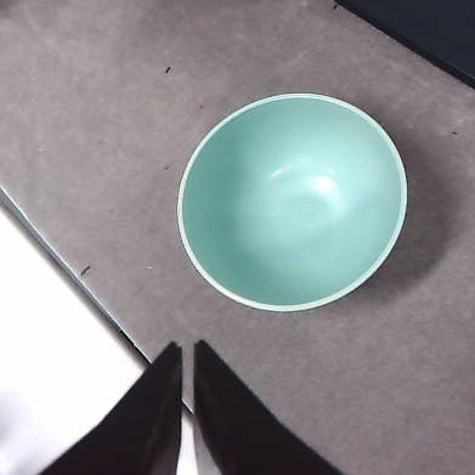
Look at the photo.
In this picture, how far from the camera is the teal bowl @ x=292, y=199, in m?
0.335 m

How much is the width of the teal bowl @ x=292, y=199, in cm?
11.6 cm

